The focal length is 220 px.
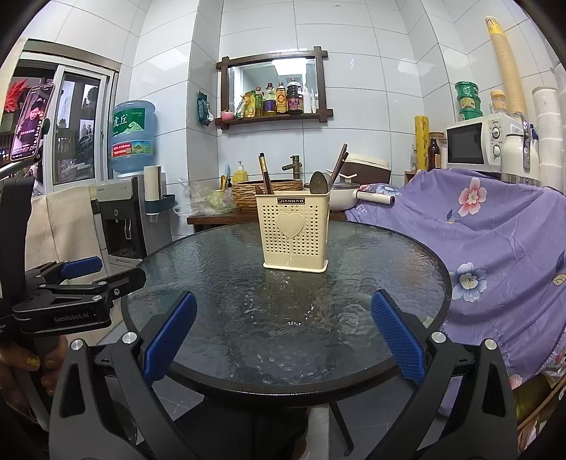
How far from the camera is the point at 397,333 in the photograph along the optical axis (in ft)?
0.267

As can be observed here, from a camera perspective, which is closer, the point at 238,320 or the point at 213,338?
the point at 213,338

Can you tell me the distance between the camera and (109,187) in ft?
2.728

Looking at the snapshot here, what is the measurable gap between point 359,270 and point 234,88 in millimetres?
1484

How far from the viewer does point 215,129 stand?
1.346m

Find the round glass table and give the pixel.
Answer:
(226,280)

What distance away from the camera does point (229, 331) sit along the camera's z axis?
270 mm

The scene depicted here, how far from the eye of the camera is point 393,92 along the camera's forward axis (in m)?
1.147

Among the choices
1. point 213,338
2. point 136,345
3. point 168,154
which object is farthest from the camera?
point 168,154

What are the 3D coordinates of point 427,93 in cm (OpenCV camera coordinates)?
(99.5, -92.8, 102.8)

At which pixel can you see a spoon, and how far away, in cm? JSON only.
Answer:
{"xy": [319, 183], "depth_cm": 40.6}

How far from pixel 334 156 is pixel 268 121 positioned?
0.494 m

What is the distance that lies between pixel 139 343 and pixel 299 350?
210 mm

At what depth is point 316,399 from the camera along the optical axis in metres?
0.166

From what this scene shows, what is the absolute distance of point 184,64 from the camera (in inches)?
35.27

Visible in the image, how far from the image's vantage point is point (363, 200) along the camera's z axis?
95.9 centimetres

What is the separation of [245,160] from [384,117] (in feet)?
3.280

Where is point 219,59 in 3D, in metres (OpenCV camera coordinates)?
(-0.475, -1.274, 1.223)

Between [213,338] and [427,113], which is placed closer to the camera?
[213,338]
